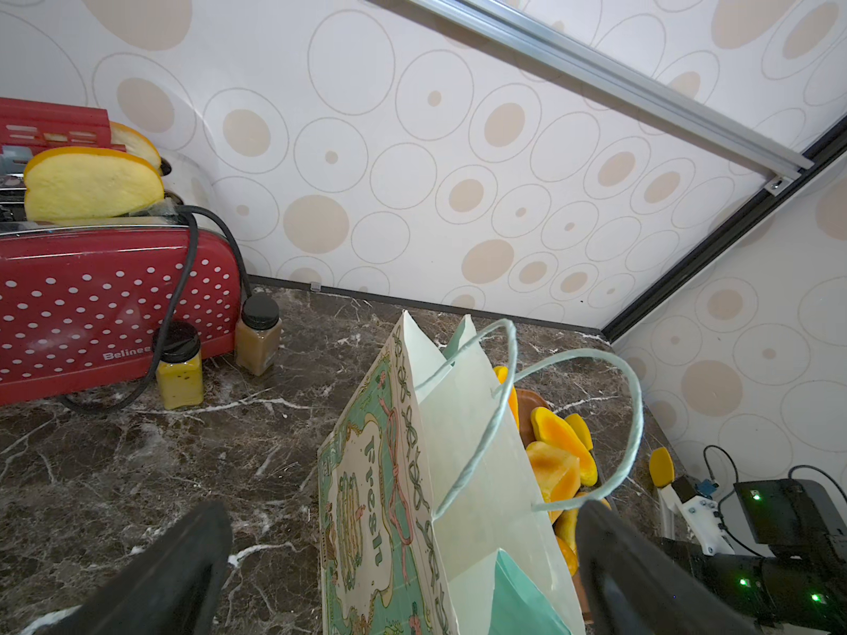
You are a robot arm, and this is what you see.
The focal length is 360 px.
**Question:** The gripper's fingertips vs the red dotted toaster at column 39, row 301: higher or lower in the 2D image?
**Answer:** lower

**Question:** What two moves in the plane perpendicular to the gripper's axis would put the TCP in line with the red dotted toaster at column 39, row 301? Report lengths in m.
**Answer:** left 0.310 and down 0.039

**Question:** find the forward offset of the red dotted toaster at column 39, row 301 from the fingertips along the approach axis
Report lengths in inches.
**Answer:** 8.6

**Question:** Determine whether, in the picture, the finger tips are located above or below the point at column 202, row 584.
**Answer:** above

